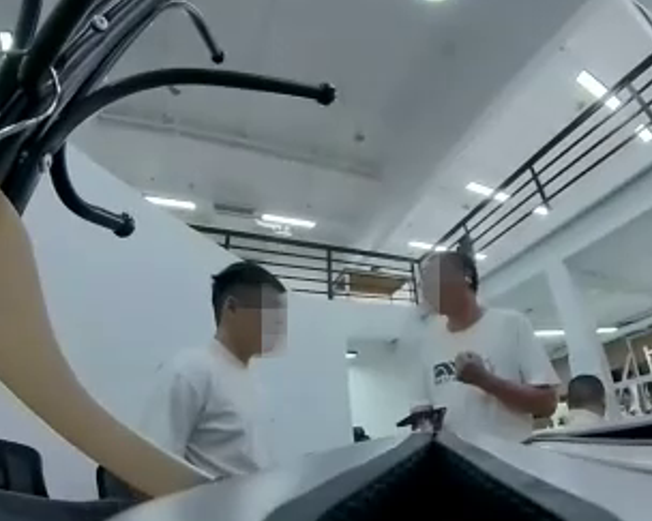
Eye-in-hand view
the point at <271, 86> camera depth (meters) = 0.282
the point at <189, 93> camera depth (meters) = 4.696
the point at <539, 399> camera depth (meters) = 0.759
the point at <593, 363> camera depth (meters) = 1.987
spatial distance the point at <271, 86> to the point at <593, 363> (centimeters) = 297.6
